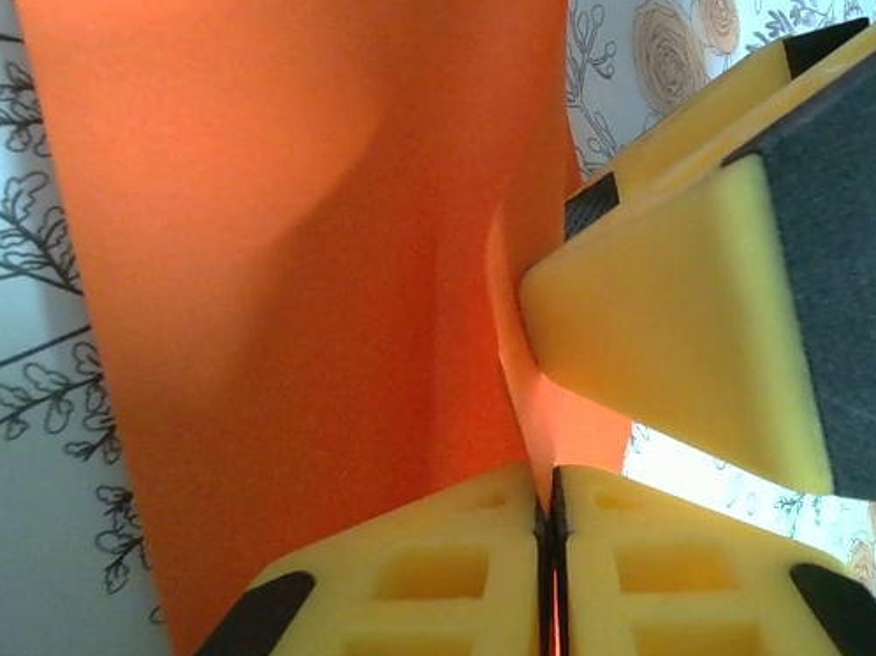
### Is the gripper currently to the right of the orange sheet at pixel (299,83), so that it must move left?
Yes.

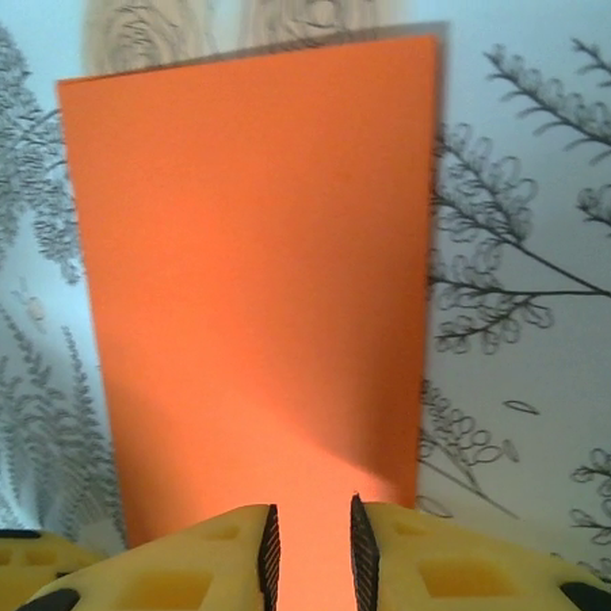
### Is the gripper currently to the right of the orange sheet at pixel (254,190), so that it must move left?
Yes.

